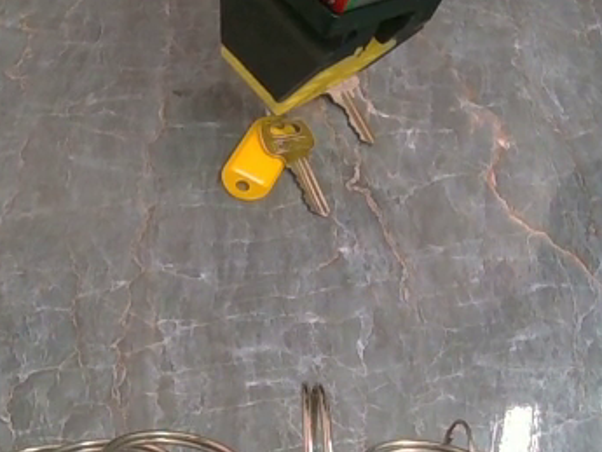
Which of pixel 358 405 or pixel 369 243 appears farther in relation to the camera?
pixel 369 243

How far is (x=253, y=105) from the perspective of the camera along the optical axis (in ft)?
1.066

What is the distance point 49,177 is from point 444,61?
0.203 metres

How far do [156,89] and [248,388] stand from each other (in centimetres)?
15.1

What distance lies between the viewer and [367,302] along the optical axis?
0.274m

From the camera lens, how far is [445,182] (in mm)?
315

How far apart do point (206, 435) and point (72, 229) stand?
100mm

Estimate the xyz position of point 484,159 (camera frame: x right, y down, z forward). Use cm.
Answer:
(8.7, -3.1, 32.6)

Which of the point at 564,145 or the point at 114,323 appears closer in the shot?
the point at 114,323

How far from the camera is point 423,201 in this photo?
30.7cm

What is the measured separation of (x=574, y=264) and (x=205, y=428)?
0.175 meters

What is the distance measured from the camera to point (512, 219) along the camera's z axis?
309 mm

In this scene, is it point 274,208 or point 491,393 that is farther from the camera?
point 274,208

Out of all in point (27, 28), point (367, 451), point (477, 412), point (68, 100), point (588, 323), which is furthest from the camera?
point (27, 28)

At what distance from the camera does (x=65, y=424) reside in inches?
9.10

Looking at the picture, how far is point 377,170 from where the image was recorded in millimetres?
314

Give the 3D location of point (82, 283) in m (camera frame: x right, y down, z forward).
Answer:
(-0.083, 0.022, 0.262)

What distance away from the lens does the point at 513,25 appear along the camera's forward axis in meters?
0.385

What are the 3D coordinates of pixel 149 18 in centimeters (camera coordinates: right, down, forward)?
(-7.6, -10.3, 34.8)

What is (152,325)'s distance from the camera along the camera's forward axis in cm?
25.6

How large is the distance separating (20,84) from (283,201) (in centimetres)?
13.1

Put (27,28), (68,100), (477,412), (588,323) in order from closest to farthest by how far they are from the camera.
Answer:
(477,412) < (588,323) < (68,100) < (27,28)

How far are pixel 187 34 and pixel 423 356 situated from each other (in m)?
0.196
